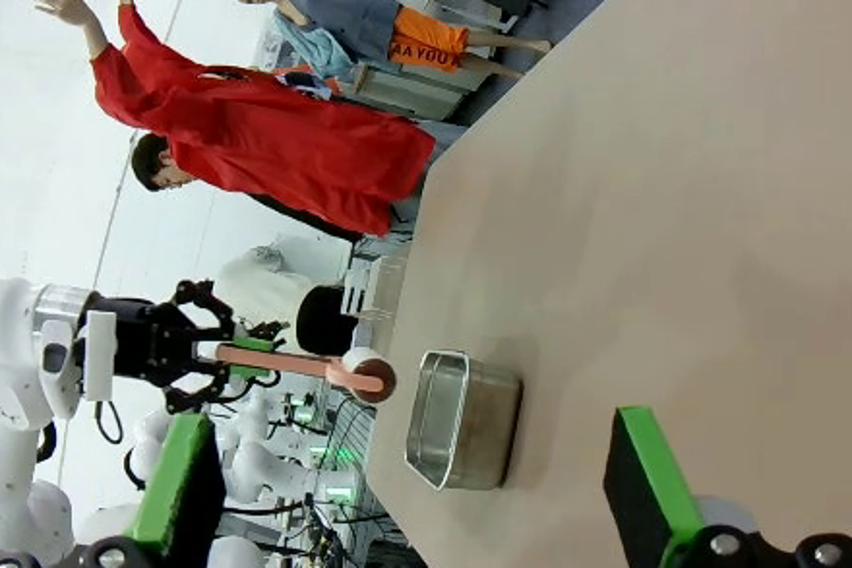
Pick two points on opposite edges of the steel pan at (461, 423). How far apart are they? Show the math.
True size ~ 11.3 cm
Opposite edges: (451, 488), (475, 360)
Size in the image = sqrt((475 - 451)**2 + (488 - 360)**2) = 130 px
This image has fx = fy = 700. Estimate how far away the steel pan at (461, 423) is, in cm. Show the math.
Depth = focal length * true size / size in the image = 700 * 11.3 / 130 = 60.8 cm
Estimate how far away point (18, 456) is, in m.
0.678
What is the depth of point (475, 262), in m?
0.851
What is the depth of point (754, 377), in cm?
32.0
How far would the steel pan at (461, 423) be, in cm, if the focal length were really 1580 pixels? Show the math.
Depth = focal length * true size / size in the image = 1580 * 11.3 / 130 = 137.3 cm
